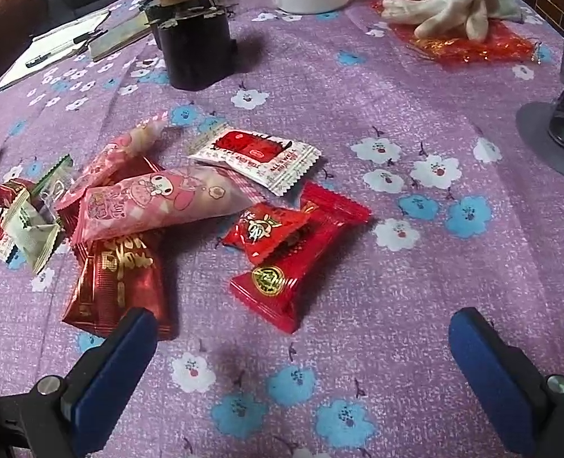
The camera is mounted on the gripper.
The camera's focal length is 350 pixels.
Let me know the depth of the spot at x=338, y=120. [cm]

21.4 cm

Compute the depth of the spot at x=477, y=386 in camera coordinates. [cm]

8.2 cm

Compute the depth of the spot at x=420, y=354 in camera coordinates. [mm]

127 mm

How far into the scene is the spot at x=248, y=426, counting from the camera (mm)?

121 mm

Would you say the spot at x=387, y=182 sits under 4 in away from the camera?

No

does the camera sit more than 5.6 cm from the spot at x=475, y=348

Yes

